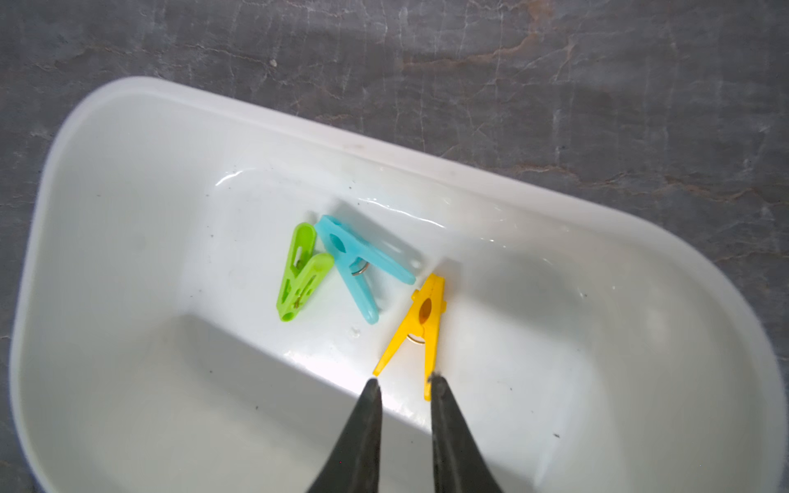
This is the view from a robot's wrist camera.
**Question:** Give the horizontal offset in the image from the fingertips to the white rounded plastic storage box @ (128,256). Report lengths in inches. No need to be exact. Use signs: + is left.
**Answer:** 5

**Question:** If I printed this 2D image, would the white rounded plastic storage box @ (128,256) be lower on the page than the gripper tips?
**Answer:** no

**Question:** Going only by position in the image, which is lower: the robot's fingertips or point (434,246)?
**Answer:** the robot's fingertips

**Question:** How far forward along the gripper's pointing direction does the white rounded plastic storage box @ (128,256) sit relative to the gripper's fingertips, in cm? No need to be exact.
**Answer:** 6

